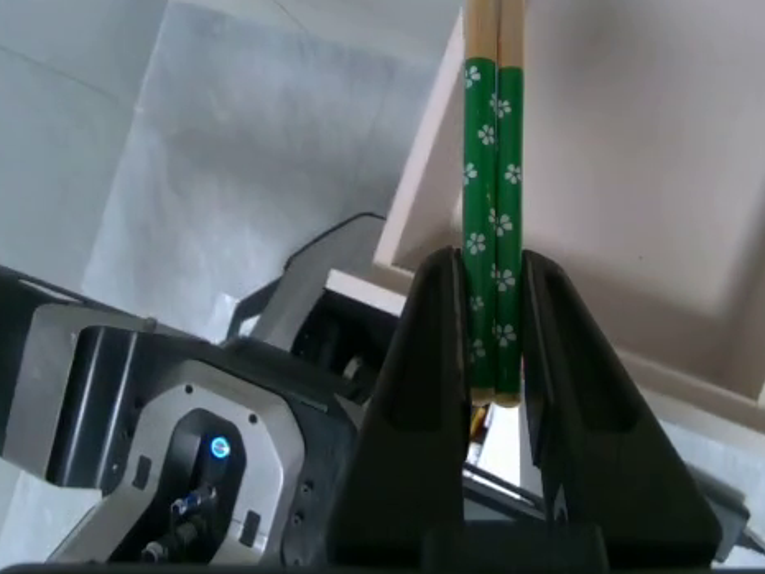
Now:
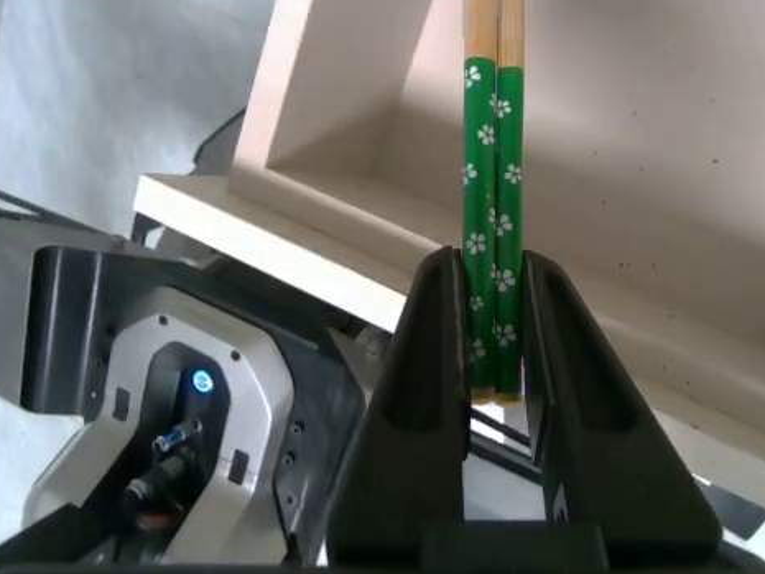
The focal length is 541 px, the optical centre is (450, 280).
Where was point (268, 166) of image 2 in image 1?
[393, 264]
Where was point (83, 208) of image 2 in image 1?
[164, 309]
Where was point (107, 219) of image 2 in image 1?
[188, 319]
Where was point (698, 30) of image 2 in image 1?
[633, 181]
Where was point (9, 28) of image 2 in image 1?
[127, 175]
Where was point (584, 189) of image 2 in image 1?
[574, 276]
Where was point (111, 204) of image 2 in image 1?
[192, 307]
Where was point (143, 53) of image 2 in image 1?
[233, 190]
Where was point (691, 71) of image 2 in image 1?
[632, 204]
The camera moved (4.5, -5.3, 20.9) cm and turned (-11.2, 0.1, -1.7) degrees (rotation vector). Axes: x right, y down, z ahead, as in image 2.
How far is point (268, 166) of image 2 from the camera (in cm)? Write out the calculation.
Match in image 1: (393, 264)
Lens distortion: small
Without the rotation = (393, 264) rotated by (11.2, -0.1, 1.7) degrees = (393, 154)
Shift in x = 393 - 268 = 125 px
Pixels from centre = 393 - 450 = -57 px
Depth = (focal length · move right - pixels from centre · move ahead) / shift = (541 · 4.5 - (-57) · 20.9) / 125 = (2434.5 - (-1191.3)) / 125 = 3625.8 / 125 = 29.0 cm
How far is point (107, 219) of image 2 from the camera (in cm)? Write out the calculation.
Match in image 1: (188, 319)
Lens distortion: small
Without the rotation = (188, 319) rotated by (11.2, -0.1, 1.7) degrees = (186, 205)
Shift in x = 186 - 107 = 79 px
Pixels from centre = 186 - 450 = -264 px
Depth = (focal length · move right - pixels from centre · move ahead) / shift = (541 · 4.5 - (-264) · 20.9) / 79 = (2434.5 - (-5517.6)) / 79 = 7952.1 / 79 = 100.7 cm
